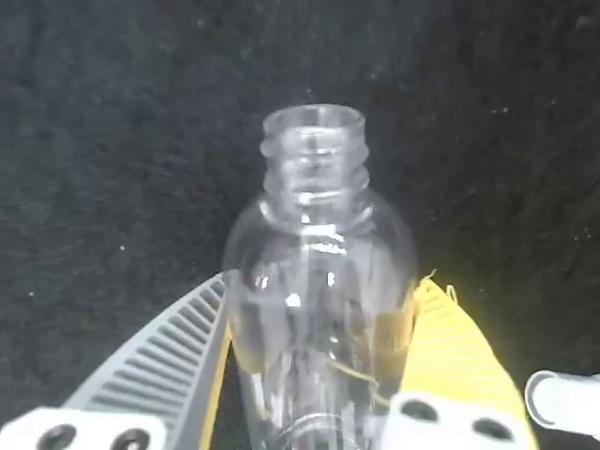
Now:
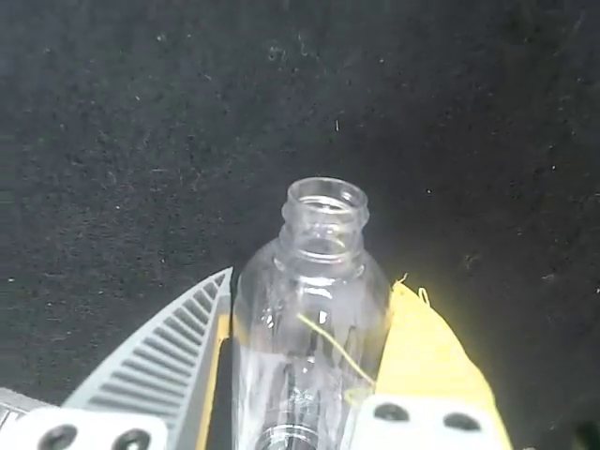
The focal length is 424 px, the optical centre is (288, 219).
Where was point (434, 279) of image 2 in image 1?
hidden
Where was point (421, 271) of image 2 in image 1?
hidden
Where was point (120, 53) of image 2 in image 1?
out of view
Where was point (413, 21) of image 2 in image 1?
out of view
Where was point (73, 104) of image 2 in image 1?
out of view
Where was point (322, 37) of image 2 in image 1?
out of view
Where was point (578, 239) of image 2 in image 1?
hidden
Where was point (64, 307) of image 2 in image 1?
out of view
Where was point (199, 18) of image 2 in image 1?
out of view
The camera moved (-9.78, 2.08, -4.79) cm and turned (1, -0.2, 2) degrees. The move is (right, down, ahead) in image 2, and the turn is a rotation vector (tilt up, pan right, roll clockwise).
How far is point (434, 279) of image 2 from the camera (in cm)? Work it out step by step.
Match in image 1: hidden, so can't triangulate
Depth ≈ 18.2 cm
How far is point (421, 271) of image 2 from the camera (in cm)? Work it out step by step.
Match in image 1: hidden, so can't triangulate
Depth ≈ 17.9 cm
